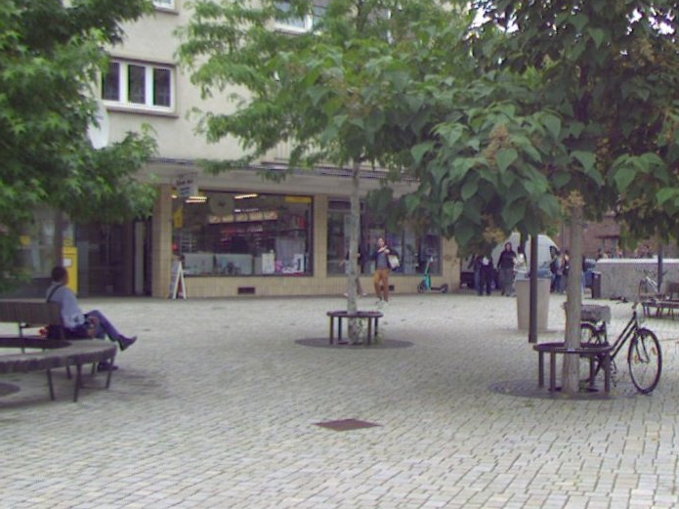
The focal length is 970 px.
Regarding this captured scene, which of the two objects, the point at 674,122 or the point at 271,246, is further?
the point at 271,246

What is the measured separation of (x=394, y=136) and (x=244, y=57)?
20.3ft

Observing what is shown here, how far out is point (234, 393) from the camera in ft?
34.7

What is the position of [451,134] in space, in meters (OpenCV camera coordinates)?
(1.02, -1.03, 8.63)

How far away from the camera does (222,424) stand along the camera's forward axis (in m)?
8.92

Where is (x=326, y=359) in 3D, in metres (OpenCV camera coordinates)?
(-0.15, 1.40, 13.52)

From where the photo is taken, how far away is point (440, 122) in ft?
32.4

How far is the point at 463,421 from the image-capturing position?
8.81m

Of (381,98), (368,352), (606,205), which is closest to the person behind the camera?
(381,98)

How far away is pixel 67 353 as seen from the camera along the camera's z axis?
9.73 m

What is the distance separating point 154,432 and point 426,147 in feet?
11.9

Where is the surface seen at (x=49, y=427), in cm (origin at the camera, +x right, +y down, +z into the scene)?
(-247, 143, 855)

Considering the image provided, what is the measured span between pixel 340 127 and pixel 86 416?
3.57 metres

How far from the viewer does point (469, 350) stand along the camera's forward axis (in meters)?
15.0

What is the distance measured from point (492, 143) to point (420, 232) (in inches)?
94.9

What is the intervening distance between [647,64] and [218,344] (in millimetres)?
8105

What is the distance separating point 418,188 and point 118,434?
11.9ft

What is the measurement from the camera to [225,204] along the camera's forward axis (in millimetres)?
29118

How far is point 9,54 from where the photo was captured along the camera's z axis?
430 inches

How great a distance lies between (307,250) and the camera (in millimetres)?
30459

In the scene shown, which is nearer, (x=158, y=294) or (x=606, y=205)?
(x=606, y=205)

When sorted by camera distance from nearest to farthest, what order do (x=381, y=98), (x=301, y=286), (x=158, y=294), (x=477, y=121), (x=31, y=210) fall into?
(x=477, y=121) < (x=381, y=98) < (x=31, y=210) < (x=158, y=294) < (x=301, y=286)

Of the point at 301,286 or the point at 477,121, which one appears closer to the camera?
the point at 477,121
